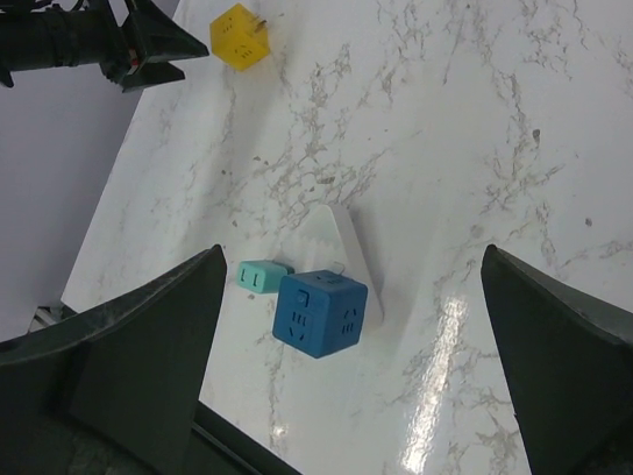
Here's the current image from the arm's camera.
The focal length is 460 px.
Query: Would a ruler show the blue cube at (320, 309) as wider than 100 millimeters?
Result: no
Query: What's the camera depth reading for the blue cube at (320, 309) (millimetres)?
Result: around 385 millimeters
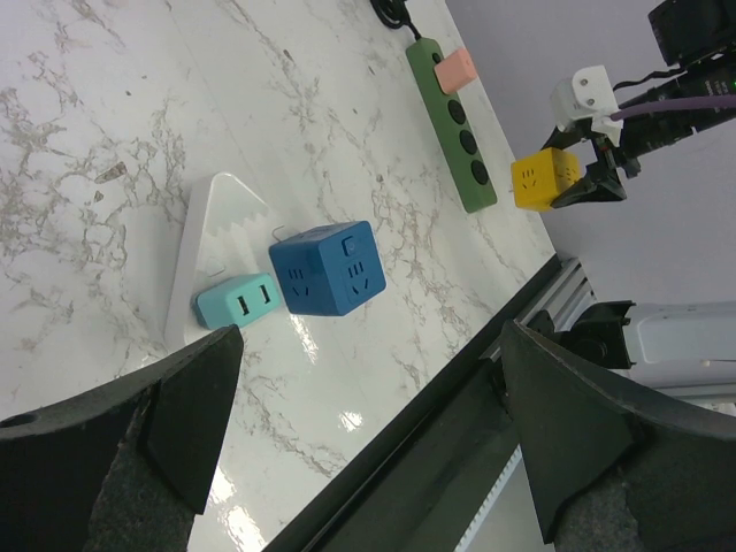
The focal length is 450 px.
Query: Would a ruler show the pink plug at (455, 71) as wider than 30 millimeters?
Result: yes
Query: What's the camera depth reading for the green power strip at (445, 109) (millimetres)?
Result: around 611 millimeters
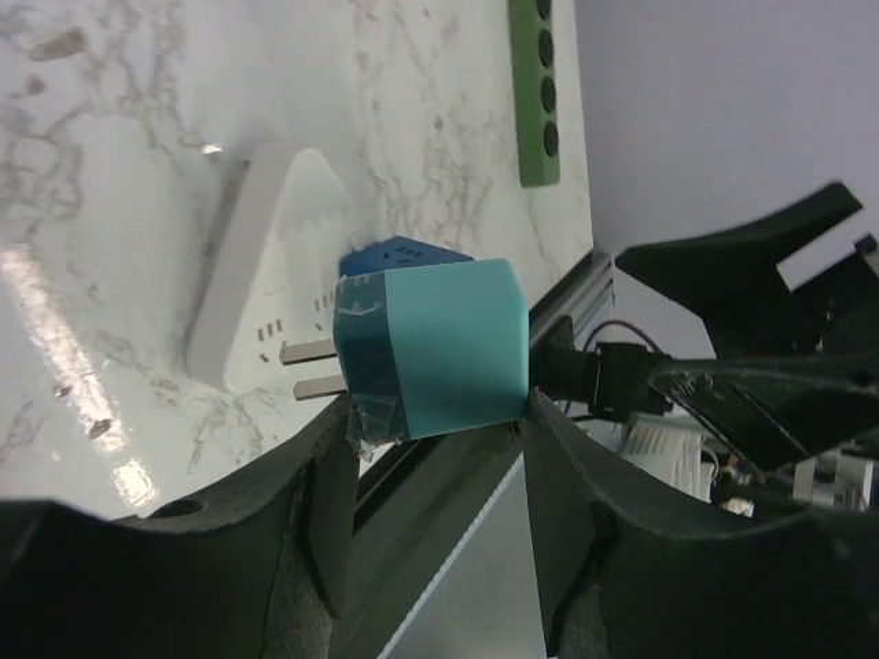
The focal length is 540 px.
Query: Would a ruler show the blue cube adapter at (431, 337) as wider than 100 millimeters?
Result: no
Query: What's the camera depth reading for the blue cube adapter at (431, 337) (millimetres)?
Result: around 122 millimeters
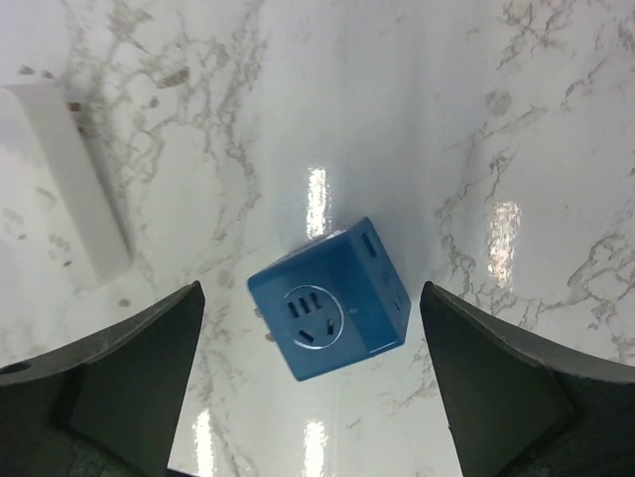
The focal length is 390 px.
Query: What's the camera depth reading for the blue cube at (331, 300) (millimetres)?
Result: around 180 millimeters
